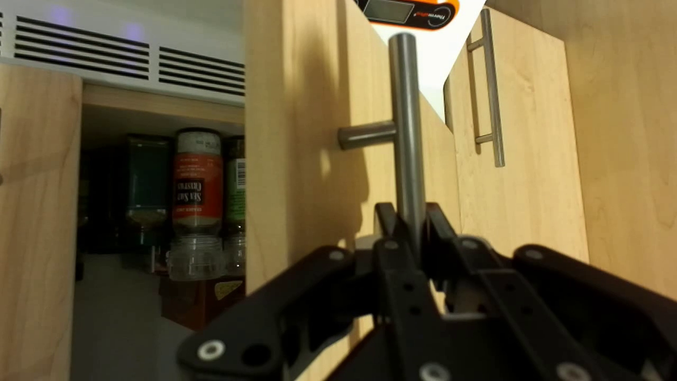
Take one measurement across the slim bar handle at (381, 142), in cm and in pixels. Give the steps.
True size ≈ 3.7 cm
Edge pixels: (339, 145), (422, 141)
Size in pixels = √((422 - 339)² + (145 - 141)²) = 83 px
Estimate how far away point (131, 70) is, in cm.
30.1
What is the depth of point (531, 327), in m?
0.083
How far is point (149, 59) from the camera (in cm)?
30.9
